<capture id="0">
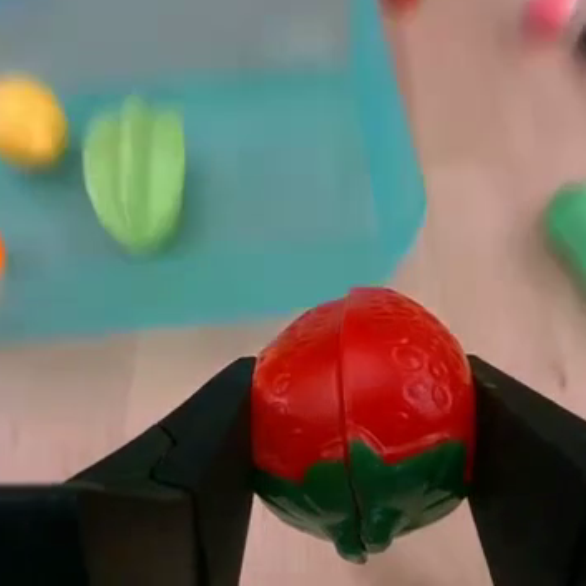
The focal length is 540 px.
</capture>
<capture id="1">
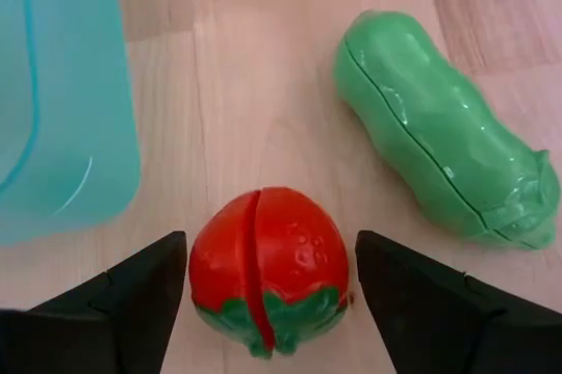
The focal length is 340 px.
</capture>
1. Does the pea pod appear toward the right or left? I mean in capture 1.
right
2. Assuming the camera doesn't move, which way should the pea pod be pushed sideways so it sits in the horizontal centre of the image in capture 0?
right
